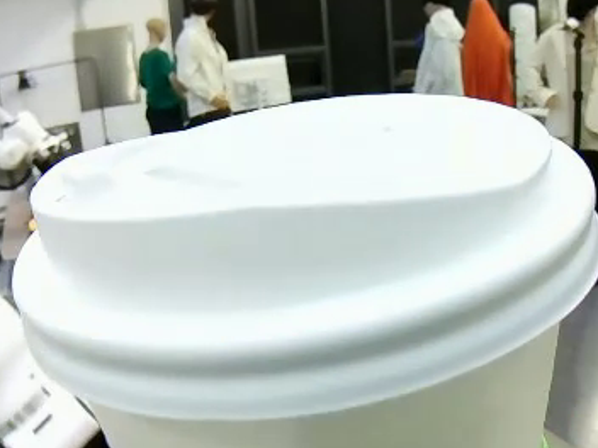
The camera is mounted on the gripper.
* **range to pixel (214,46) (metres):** 4.2
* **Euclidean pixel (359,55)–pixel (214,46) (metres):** 3.3
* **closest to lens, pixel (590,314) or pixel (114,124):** pixel (590,314)
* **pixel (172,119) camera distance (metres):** 4.6
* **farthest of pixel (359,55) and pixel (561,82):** pixel (359,55)
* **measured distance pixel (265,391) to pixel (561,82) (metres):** 3.3
